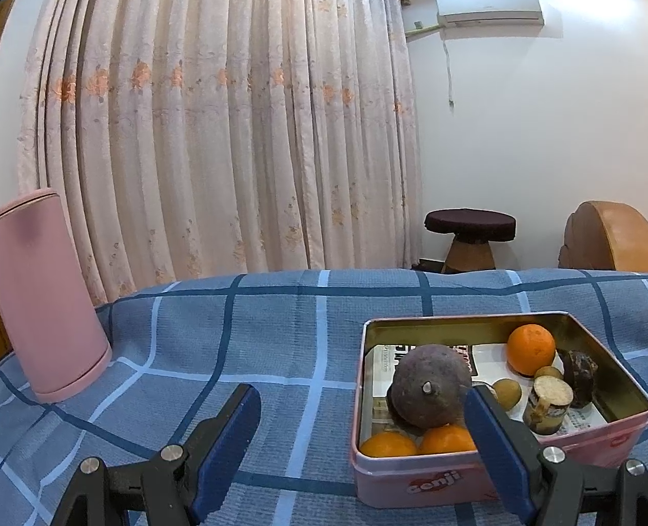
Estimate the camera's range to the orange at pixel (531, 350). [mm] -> 212
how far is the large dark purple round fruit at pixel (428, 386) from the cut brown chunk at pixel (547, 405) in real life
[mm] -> 90
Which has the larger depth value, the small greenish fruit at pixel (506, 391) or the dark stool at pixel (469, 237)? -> dark stool
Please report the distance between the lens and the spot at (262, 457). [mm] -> 184
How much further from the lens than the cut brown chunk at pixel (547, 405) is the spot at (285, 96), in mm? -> 1081
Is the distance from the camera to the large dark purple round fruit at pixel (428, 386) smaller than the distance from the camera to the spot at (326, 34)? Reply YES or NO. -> YES.
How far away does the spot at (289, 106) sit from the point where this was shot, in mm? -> 1330
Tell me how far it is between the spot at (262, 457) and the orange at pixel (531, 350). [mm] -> 227
